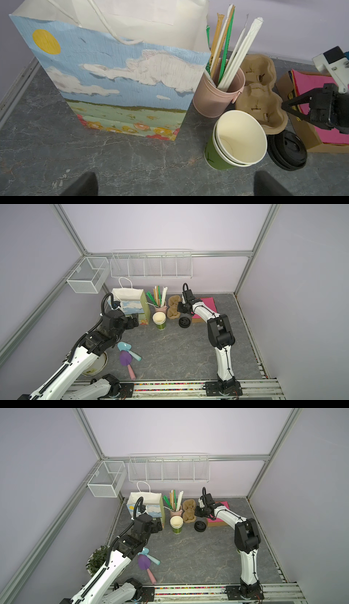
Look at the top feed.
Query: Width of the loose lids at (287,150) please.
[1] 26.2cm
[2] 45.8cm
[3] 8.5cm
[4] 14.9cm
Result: [3] 8.5cm
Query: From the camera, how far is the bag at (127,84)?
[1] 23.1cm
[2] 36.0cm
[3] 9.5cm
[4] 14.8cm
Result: [1] 23.1cm
